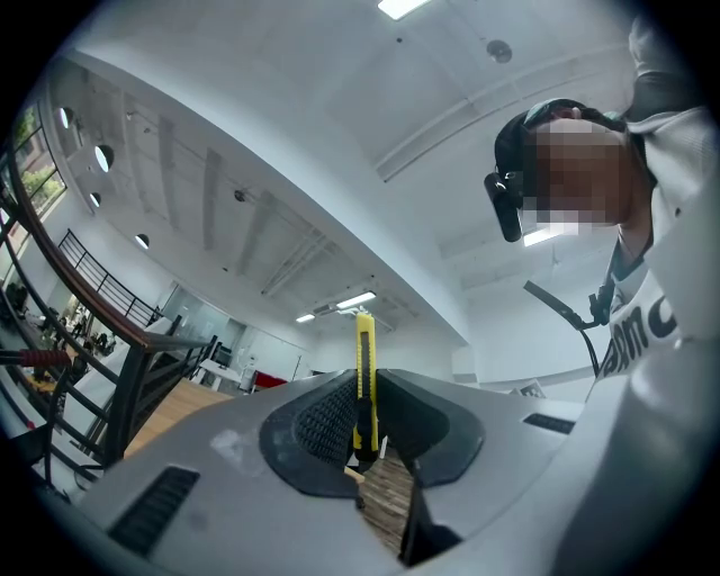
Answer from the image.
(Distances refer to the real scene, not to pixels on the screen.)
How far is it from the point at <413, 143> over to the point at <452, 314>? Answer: 205 centimetres
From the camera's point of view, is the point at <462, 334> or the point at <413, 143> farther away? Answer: The point at <462, 334>
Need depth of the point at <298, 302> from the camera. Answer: 536 centimetres
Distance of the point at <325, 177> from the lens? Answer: 106 centimetres
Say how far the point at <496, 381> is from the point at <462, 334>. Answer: 96 centimetres
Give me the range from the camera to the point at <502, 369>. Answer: 200 centimetres
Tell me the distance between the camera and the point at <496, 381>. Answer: 198 centimetres
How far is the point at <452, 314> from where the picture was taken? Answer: 204 centimetres
